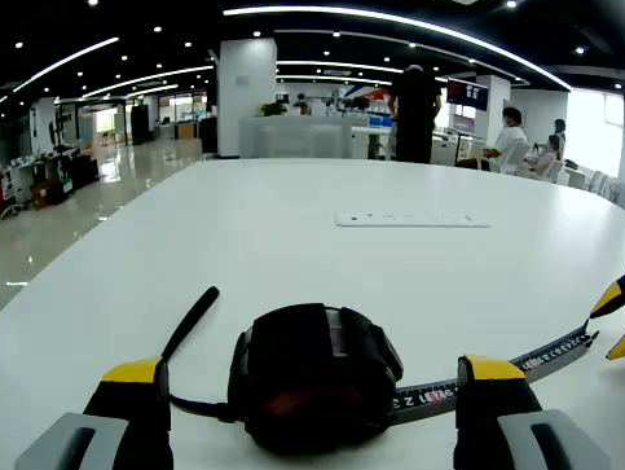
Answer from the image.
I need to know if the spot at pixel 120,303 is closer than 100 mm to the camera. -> No
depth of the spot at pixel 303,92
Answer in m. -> 5.512 m.
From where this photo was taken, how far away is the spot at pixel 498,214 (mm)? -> Around 494 mm.
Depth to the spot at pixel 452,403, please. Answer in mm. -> That's 141 mm.
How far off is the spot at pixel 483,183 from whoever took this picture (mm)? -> It's 753 mm away.
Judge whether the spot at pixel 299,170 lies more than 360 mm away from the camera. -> Yes
